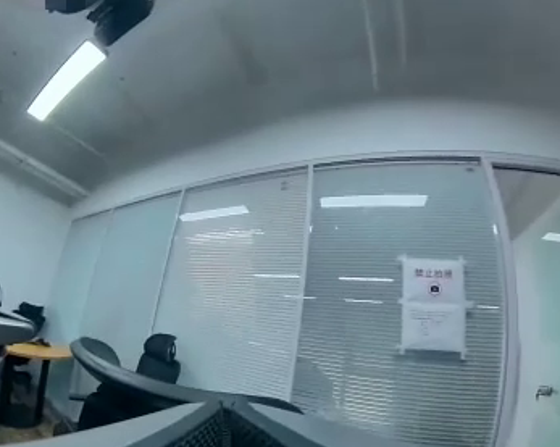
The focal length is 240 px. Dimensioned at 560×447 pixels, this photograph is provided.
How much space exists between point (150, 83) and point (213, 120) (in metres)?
0.83

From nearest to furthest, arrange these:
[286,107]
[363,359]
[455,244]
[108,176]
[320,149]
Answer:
[363,359] → [455,244] → [320,149] → [286,107] → [108,176]

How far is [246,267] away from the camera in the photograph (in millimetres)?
1446

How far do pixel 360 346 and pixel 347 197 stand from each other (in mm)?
817

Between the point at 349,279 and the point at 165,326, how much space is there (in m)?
1.19

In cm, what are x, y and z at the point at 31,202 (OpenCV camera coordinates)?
(-303.8, -47.6, 217.6)

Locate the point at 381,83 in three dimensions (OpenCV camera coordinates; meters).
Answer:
(0.770, -1.062, 1.785)

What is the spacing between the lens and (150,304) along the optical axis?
4.982 feet

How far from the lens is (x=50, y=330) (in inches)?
70.77

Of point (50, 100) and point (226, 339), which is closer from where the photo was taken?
point (226, 339)

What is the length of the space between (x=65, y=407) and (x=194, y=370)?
5.343 ft

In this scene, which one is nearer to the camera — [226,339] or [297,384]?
[297,384]

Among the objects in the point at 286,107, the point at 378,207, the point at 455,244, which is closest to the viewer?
the point at 455,244

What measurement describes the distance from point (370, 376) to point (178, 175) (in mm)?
2074

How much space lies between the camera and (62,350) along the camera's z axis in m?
1.38

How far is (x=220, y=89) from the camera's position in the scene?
233.9cm

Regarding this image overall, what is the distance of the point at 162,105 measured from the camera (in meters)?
2.47

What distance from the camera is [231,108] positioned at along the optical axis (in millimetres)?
2255

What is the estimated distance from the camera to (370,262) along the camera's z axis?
1252mm

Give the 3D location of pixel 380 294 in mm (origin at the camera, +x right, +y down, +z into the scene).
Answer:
(504, 329, 1162)

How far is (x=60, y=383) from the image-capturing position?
54.88 inches

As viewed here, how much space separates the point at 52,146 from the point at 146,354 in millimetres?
3090

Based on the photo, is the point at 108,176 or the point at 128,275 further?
the point at 108,176
